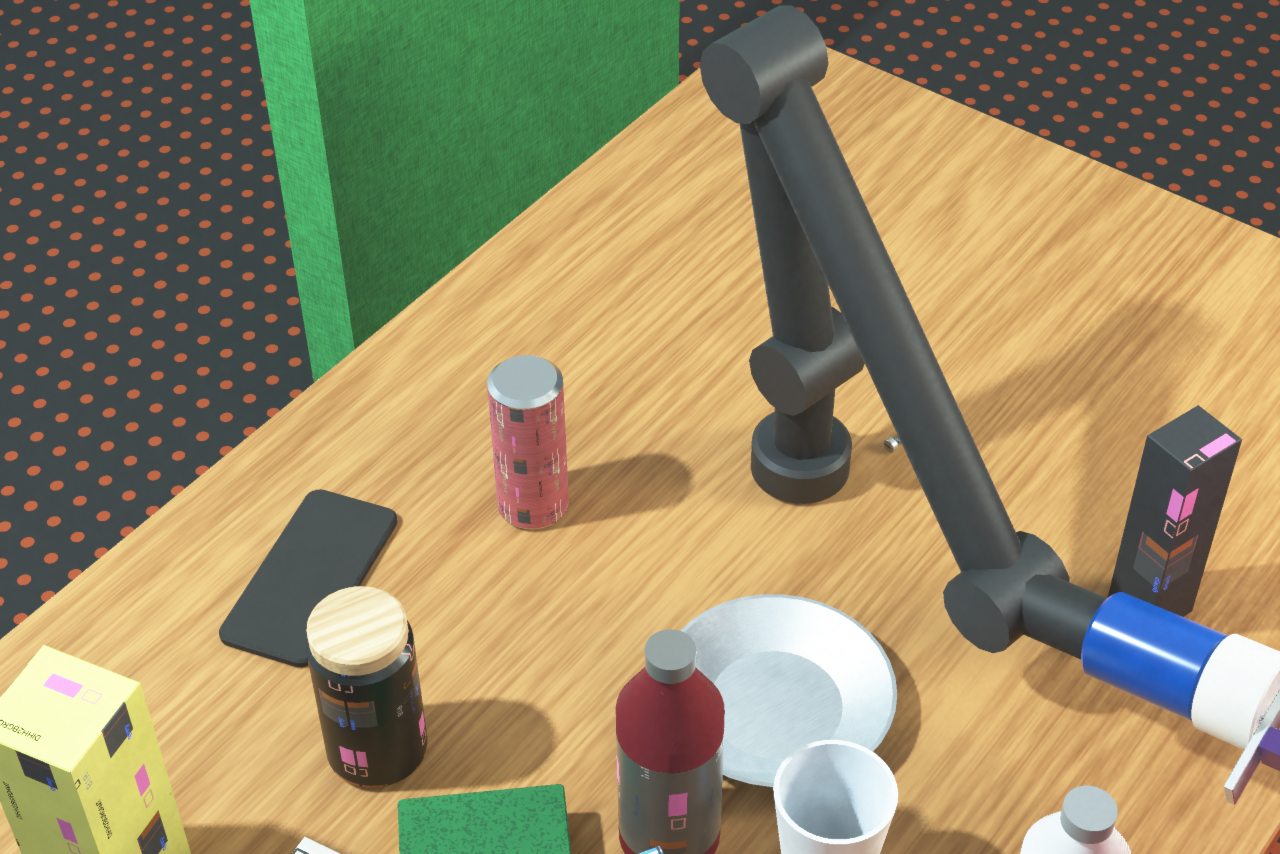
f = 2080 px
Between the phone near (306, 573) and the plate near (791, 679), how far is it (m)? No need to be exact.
0.4 m
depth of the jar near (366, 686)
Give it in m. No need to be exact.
1.3 m
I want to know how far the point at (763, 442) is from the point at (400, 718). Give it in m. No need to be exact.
0.4 m
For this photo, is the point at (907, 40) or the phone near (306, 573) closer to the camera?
the phone near (306, 573)
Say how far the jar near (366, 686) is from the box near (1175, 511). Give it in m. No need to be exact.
0.5 m
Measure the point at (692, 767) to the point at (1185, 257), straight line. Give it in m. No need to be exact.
0.7 m
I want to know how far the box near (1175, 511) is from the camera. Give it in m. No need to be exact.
1.4 m
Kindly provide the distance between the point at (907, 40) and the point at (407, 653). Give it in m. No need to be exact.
2.4 m
